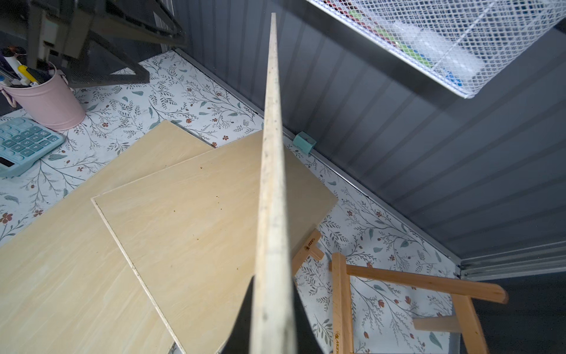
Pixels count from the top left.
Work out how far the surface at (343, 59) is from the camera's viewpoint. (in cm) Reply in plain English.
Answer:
The surface at (343, 59) sits 44.9 centimeters from the camera.
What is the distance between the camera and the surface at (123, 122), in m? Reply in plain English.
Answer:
In camera coordinates, the surface at (123, 122) has a depth of 0.529 meters.
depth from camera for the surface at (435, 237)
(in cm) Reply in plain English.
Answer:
The surface at (435, 237) has a depth from the camera of 57.7 centimeters.
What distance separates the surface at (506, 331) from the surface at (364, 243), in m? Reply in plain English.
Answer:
The actual distance between the surface at (506, 331) and the surface at (364, 243) is close to 0.315 meters.
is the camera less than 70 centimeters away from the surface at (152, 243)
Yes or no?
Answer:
Yes.
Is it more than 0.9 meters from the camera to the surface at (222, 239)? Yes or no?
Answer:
No.
